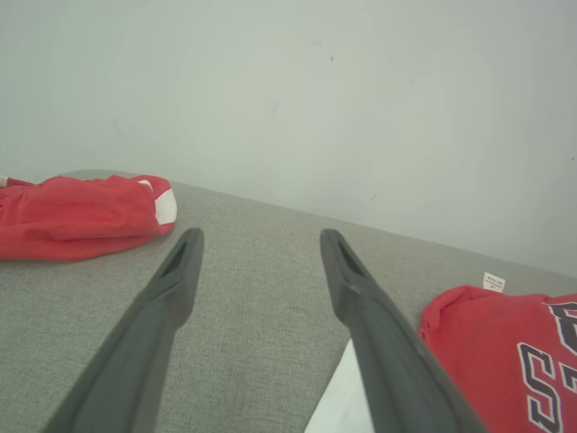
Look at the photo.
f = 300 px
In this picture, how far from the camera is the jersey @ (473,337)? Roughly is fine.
Approx. 27cm.
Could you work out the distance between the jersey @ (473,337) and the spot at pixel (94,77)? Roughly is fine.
Approx. 73cm.
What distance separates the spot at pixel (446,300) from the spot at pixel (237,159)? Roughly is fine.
Approx. 46cm.
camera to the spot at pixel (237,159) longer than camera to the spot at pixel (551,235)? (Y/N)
N.
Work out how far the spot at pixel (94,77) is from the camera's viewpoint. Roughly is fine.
Approx. 54cm.
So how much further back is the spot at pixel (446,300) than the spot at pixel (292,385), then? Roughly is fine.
Approx. 11cm.
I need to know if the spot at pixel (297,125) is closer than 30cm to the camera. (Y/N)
N.
